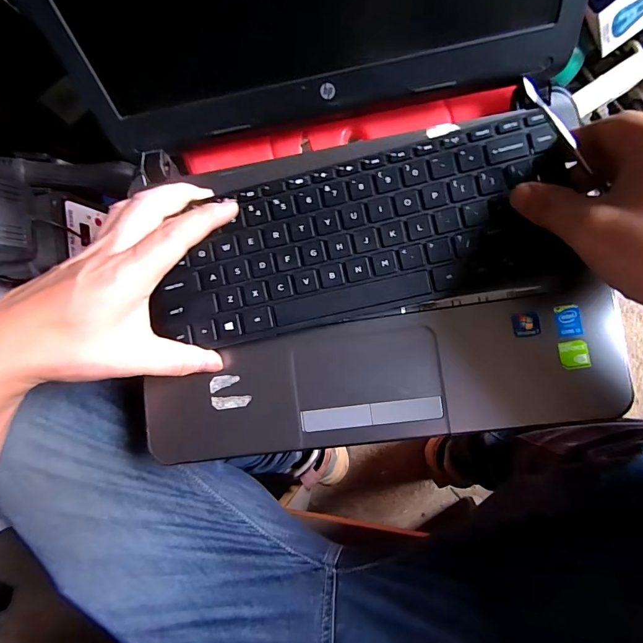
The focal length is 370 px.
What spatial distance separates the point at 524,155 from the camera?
23.7 centimetres

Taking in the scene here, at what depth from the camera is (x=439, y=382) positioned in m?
0.25

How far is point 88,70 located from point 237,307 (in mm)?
183

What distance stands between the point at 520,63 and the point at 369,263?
0.17 meters

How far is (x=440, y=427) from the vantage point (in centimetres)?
24.9

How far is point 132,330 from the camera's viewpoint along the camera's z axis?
233 mm

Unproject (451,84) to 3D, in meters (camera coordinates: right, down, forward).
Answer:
(0.094, -0.169, 0.266)

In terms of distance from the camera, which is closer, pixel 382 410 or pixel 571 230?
pixel 571 230

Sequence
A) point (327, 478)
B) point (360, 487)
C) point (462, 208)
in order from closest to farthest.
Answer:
point (462, 208) → point (327, 478) → point (360, 487)

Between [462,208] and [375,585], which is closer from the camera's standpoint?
[462,208]

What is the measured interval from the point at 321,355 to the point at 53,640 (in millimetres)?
948

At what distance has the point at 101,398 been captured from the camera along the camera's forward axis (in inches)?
12.95

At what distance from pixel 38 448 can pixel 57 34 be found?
282mm

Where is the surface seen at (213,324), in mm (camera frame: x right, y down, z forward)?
(-75, 3, 266)

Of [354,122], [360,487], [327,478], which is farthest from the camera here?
[360,487]

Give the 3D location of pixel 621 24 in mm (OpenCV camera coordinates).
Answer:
(365, -359, 440)

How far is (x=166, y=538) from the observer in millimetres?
318

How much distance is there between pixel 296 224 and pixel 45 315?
0.15 m

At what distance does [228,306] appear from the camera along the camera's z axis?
0.27 meters

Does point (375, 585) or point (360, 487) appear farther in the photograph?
point (360, 487)

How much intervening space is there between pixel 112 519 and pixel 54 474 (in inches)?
2.28

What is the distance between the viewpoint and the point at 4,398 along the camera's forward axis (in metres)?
0.21

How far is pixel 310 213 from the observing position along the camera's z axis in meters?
0.26
